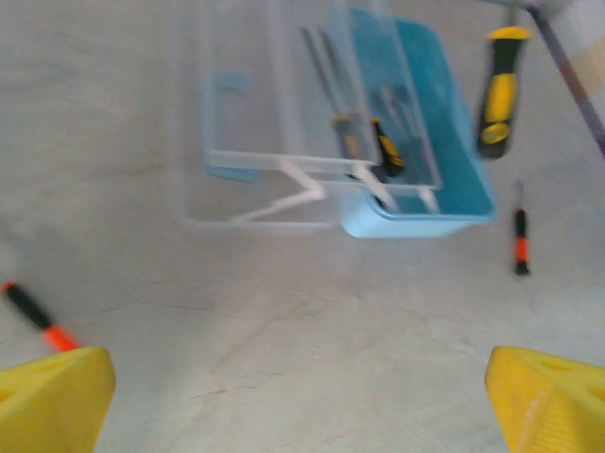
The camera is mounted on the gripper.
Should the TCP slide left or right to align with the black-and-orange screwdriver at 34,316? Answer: left
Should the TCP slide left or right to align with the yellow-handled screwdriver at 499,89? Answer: right
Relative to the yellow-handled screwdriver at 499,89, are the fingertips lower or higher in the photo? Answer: lower
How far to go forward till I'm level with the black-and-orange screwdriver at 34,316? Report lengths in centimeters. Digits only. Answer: 14.4
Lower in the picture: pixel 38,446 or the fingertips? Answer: pixel 38,446
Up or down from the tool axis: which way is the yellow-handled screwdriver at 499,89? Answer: up
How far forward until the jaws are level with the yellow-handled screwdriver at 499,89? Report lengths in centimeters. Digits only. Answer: 11.7
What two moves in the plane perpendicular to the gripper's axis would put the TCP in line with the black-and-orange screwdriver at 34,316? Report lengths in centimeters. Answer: left by 19.1; down by 10.3
